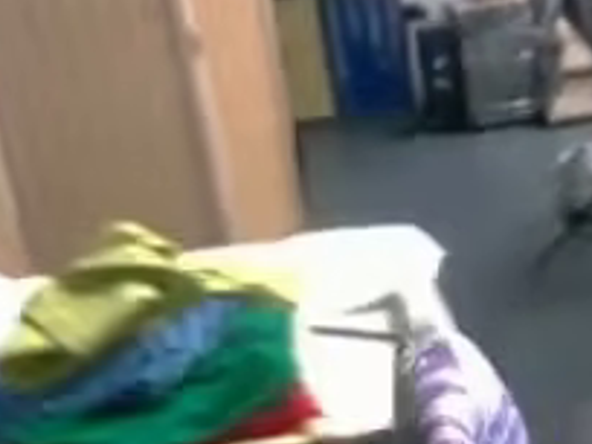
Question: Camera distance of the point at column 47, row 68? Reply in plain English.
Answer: About 2.27 m from the camera.

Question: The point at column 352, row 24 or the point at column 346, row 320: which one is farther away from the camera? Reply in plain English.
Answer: I'd go with the point at column 352, row 24.

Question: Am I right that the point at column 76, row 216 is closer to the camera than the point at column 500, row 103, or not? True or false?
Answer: True.

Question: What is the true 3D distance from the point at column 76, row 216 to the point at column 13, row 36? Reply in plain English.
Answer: I get 0.43 m.

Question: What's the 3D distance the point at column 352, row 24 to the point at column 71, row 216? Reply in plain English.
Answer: Somewhere around 4.98 m.

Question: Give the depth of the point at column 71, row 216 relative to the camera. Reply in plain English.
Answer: I'd say 2.35 m.

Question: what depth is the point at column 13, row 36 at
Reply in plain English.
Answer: Somewhere near 2.27 m.

